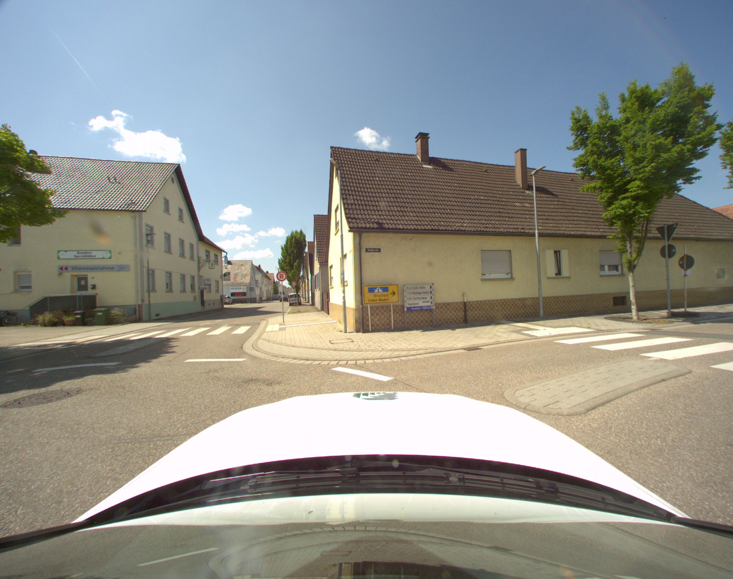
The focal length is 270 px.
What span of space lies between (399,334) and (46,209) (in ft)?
39.1

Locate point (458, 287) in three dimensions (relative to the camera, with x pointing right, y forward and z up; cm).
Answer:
(365, 1153, 1)

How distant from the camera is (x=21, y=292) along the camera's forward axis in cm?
1810

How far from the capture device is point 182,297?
26.4 metres

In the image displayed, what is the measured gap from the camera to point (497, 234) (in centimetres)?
1176

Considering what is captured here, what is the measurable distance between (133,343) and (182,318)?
1441 centimetres

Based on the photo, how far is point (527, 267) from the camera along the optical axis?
12.6 m

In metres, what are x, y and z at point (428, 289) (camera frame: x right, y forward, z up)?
(2.28, 11.04, -0.04)

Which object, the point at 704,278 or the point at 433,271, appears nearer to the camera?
the point at 433,271

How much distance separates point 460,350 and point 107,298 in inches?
942

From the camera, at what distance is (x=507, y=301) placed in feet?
39.9

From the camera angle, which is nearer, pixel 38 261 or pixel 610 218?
pixel 610 218

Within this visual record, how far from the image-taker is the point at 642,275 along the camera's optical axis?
577 inches

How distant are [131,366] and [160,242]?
21.0 metres

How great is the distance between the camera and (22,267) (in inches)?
713

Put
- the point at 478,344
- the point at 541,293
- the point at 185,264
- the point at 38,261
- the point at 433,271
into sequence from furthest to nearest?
the point at 185,264, the point at 38,261, the point at 541,293, the point at 433,271, the point at 478,344

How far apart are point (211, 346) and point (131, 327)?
11884mm

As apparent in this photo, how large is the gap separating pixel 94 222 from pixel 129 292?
206 inches

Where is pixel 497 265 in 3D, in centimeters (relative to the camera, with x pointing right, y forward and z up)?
(562, 1223, 99)

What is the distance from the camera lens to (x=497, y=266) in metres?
12.2

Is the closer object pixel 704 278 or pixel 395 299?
pixel 395 299

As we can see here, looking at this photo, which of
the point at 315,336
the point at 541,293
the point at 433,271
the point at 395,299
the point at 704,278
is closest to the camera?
the point at 315,336

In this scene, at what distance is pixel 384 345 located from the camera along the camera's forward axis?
7868 millimetres
